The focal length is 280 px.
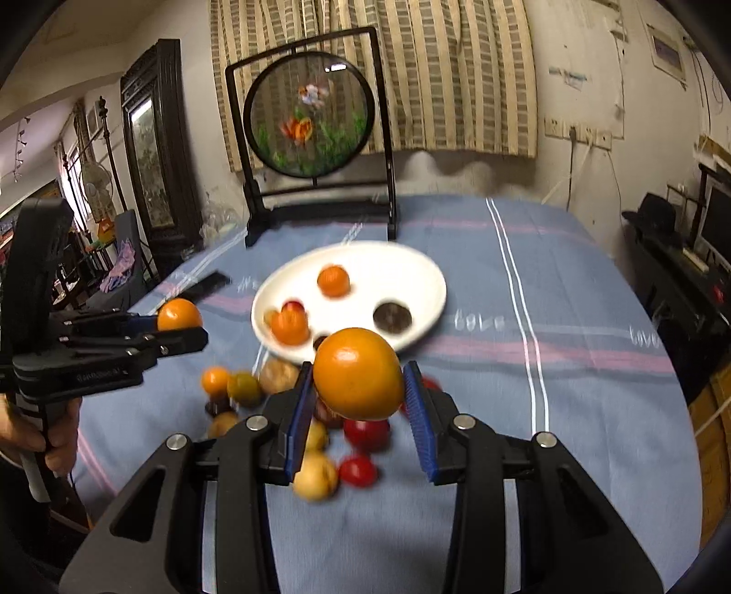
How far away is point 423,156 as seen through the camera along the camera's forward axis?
1048 millimetres

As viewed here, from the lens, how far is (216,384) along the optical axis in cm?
26.1

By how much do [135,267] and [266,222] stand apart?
1635mm

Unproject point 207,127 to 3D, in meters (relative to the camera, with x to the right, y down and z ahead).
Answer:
(-0.880, -0.974, 1.204)

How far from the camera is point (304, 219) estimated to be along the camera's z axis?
632mm

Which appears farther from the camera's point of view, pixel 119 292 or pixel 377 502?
pixel 119 292

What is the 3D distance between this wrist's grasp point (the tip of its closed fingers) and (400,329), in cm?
18.6

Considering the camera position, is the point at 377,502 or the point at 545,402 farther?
the point at 545,402

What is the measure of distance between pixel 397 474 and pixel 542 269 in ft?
1.184

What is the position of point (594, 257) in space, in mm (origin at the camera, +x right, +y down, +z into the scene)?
(429, -75, 383)

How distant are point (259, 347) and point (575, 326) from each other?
15.58 inches

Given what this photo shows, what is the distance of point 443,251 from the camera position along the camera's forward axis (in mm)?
460

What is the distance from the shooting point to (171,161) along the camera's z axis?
1178 millimetres

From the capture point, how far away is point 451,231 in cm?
51.5

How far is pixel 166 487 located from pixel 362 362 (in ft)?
0.251

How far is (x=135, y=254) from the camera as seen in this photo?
151.4cm

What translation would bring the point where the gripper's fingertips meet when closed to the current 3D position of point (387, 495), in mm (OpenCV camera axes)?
(19, 117, 49)

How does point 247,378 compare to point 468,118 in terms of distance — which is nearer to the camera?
point 247,378

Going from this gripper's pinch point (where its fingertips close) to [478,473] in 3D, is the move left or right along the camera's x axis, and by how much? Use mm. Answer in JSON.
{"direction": "right", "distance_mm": 26}

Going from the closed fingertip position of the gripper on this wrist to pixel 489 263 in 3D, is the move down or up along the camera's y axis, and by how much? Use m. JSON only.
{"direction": "up", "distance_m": 0.091}

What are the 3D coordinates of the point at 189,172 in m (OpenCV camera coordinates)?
(-1.027, -0.750, 1.325)

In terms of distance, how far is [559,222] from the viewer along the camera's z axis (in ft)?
1.624

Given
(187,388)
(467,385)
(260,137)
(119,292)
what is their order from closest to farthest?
(467,385)
(187,388)
(260,137)
(119,292)

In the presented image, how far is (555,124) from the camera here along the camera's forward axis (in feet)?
2.513

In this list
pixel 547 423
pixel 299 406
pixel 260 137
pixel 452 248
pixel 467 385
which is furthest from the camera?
pixel 260 137

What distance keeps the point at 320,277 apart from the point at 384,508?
294 mm

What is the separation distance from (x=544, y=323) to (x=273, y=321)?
0.325 meters
